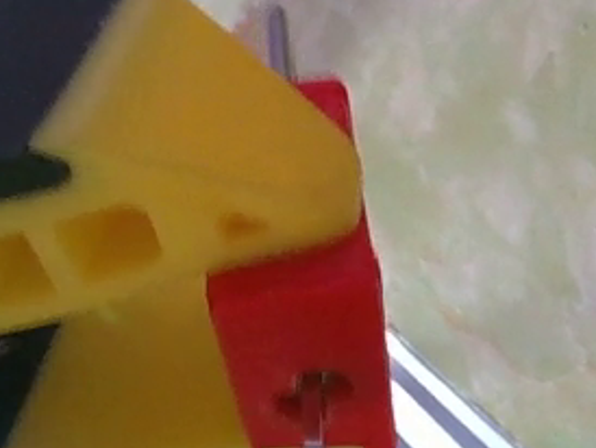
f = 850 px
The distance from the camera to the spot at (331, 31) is 369mm.
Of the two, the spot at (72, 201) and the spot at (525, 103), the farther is the spot at (525, 103).
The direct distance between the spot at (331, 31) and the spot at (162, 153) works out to 289mm.
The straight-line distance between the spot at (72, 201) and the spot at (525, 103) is 220mm.
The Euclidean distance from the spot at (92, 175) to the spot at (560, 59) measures 213mm.
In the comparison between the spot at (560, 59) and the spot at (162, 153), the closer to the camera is the spot at (162, 153).
